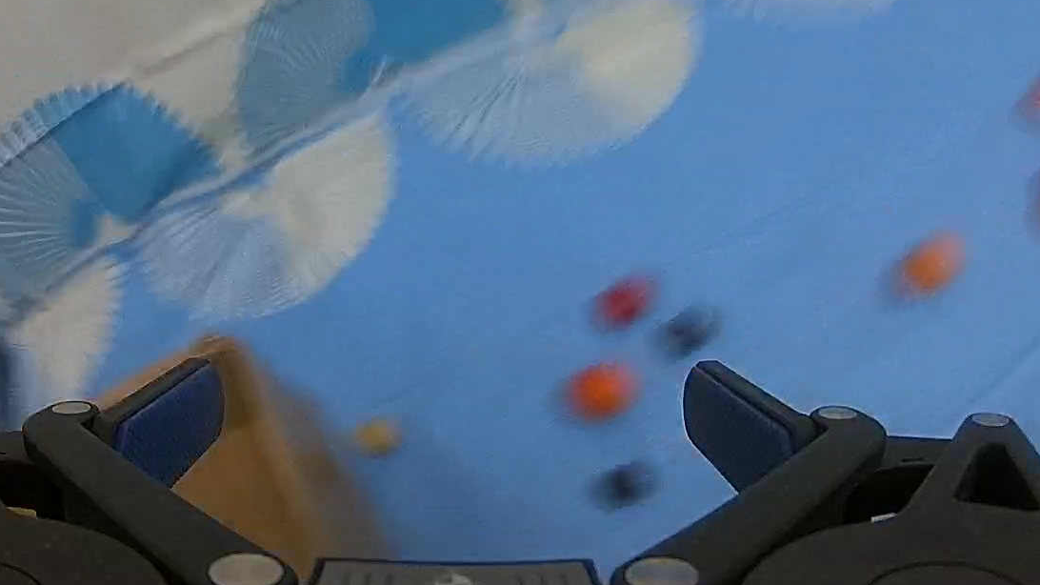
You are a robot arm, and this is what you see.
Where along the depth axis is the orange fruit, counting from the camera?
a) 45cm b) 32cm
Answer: a
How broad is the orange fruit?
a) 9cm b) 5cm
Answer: b
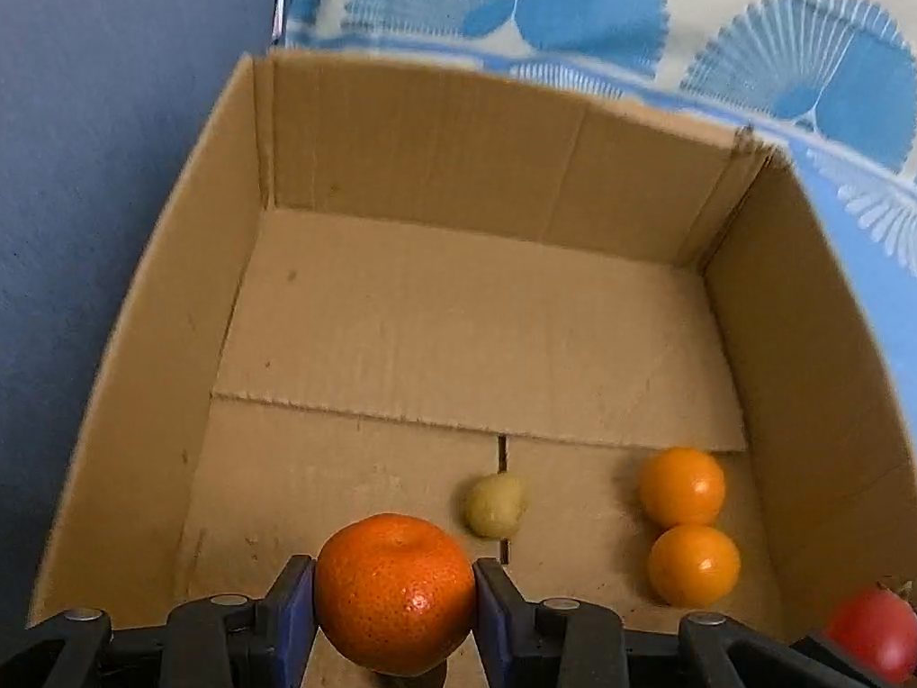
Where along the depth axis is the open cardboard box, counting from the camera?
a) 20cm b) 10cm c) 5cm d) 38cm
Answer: a
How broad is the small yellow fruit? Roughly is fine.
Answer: 3cm
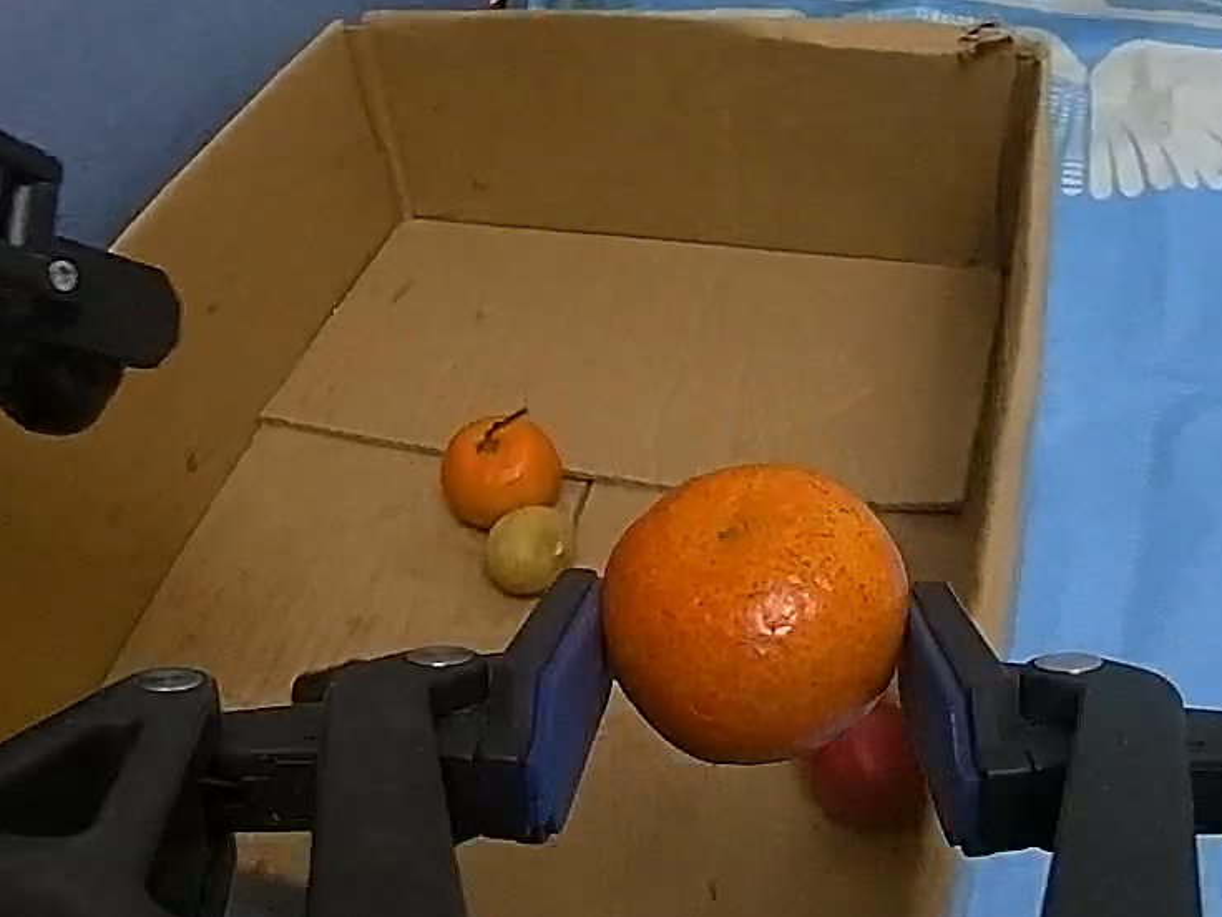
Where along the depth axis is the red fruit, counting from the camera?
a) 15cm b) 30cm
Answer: b
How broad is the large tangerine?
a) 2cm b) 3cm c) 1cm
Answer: b
